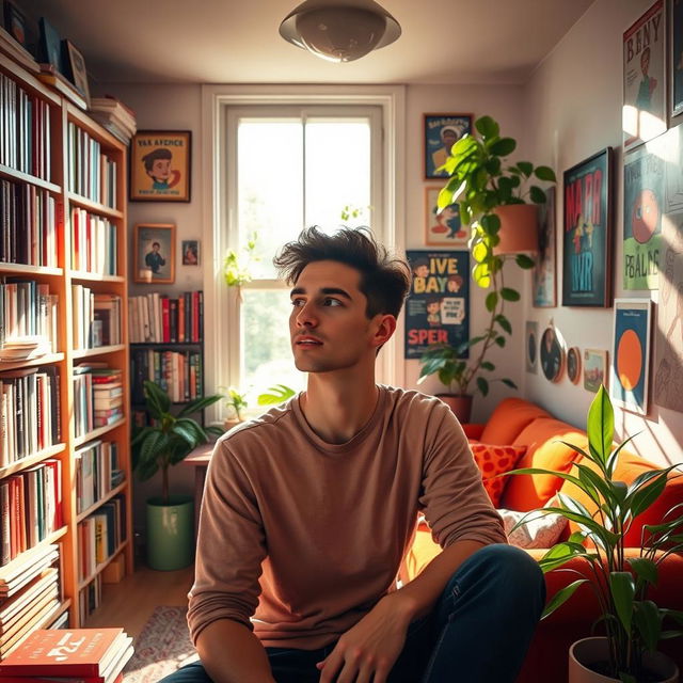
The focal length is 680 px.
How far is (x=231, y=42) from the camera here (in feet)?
10.9

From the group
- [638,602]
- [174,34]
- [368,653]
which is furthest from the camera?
[174,34]

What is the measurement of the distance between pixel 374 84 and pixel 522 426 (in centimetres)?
212

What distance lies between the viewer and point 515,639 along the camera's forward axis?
118 cm

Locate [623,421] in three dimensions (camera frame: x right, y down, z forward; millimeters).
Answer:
(1060, 298, 2566)

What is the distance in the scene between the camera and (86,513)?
10.00ft

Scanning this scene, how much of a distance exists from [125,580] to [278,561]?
92.8 inches

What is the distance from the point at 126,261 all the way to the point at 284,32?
1659 mm

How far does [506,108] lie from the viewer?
4000 mm

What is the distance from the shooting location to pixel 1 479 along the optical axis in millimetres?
2334

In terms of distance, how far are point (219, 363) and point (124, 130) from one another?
54.0 inches

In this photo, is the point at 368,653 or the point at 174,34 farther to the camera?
the point at 174,34

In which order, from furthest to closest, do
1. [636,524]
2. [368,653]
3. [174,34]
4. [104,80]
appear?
[104,80] > [174,34] > [636,524] > [368,653]

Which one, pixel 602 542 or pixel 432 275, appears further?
pixel 432 275

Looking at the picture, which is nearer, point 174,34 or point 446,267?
point 174,34

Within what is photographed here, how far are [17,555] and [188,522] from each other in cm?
139

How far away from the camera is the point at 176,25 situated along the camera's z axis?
3100mm

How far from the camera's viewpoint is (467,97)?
400 centimetres

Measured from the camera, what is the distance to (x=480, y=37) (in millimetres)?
3299

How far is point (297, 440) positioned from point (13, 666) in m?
1.10

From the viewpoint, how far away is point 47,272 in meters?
2.58

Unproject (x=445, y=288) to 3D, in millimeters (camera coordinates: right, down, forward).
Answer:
(615, -312, 4039)

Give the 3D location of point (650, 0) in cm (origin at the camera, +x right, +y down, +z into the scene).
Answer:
(105, -116, 233)
